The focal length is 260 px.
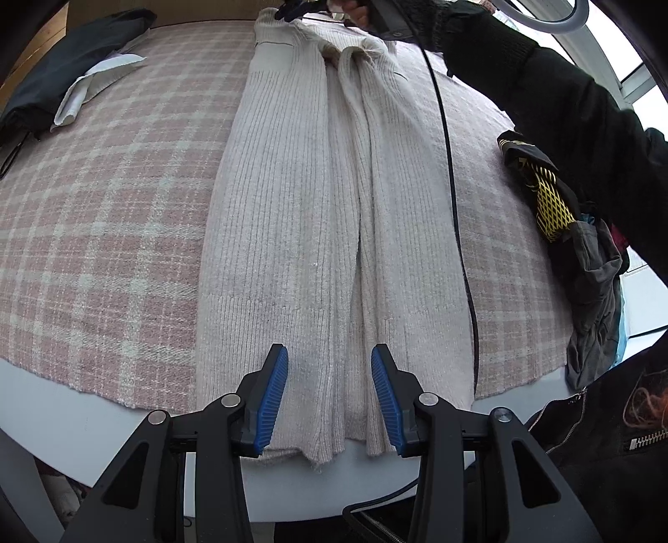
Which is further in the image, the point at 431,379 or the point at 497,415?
the point at 431,379

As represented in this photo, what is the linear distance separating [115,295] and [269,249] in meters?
0.100

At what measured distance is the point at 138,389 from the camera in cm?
10.2

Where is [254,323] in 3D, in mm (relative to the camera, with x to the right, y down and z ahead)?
(-37, 21, 117)

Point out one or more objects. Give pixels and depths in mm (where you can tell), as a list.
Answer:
- pink plaid cloth (104, 208)
- dark folded garment (62, 70)
- white cloth (84, 92)
- cream ribbed sweater (292, 208): 137 mm
- black cable (454, 207)

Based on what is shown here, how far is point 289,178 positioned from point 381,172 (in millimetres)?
66

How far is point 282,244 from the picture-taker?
0.427ft

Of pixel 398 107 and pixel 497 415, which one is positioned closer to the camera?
pixel 497 415

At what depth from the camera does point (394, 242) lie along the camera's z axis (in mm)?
152

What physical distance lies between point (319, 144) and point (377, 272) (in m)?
0.093

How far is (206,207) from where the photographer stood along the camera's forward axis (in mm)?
143

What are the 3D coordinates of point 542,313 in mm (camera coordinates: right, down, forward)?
(243, 39, 221)

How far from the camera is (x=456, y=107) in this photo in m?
0.298

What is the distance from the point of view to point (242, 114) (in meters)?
0.153

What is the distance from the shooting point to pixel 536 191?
24.9cm

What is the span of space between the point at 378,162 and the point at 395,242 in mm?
64

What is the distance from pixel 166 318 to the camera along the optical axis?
11.9cm

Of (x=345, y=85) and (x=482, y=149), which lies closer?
(x=345, y=85)
